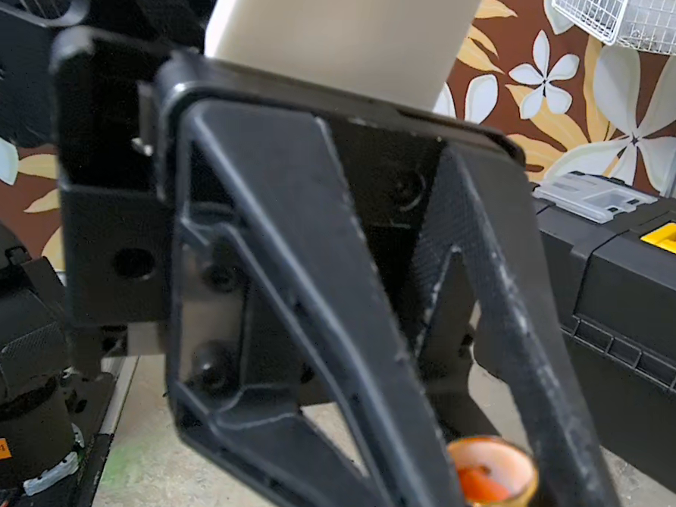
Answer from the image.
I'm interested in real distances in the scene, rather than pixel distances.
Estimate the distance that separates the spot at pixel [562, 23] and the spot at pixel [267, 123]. 0.65 metres
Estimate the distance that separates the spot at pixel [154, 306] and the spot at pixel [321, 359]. 0.05 metres
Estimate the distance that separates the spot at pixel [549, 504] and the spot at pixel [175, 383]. 0.07 metres
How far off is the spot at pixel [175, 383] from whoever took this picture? 0.11 metres
